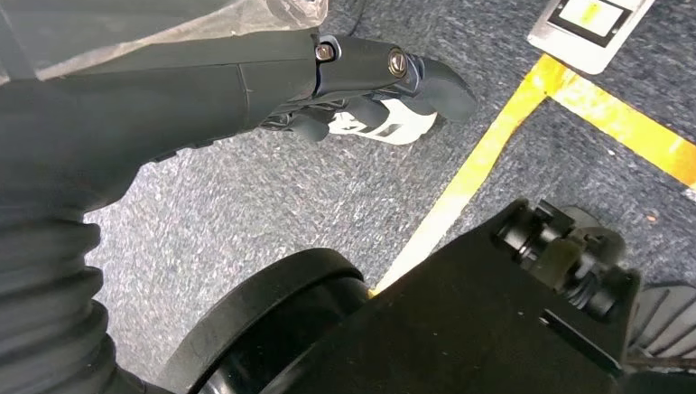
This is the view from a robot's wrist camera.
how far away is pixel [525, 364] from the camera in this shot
0.153 m.
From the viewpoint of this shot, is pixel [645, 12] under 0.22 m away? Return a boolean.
False
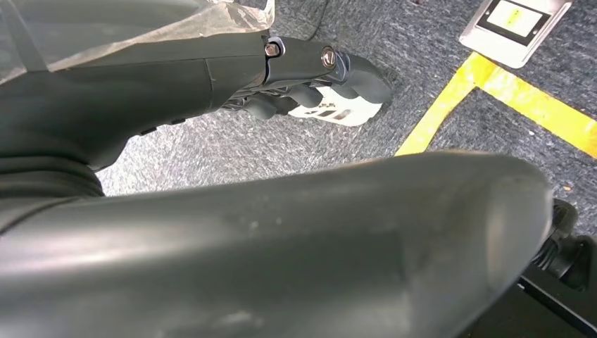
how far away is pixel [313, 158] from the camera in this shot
0.776 m.
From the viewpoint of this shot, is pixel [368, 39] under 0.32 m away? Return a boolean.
False
